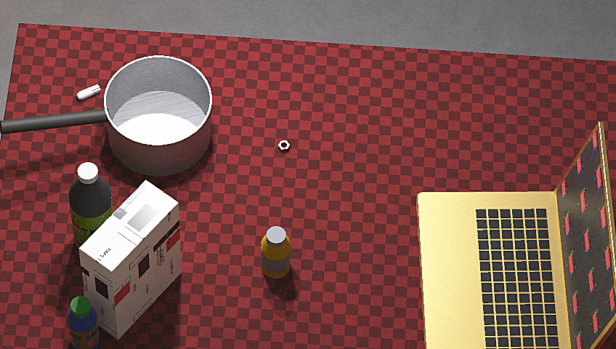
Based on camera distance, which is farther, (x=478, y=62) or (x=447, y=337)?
(x=478, y=62)

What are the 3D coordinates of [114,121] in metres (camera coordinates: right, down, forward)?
(-0.312, -0.086, 3.674)

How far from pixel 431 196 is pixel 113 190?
503mm

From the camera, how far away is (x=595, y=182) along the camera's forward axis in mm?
3434

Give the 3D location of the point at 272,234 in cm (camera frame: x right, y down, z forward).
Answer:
(-5.3, 9.1, 346.4)

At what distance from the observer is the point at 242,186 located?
3.619 meters

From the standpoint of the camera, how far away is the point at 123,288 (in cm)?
336.4

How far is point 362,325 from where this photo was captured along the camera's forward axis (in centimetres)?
349.1

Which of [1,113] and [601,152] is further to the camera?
[1,113]

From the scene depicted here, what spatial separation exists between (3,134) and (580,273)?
91.0 cm

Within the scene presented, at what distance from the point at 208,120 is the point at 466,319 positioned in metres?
0.514

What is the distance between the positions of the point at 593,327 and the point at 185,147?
0.699 metres

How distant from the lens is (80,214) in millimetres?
3437

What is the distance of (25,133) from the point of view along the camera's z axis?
366.2 centimetres

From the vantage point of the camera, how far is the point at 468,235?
356.7 cm

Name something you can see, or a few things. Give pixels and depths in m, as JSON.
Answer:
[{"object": "bottle", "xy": [275, 253], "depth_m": 3.473}]

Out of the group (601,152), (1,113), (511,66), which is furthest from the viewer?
(1,113)

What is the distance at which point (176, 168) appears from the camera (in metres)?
3.616
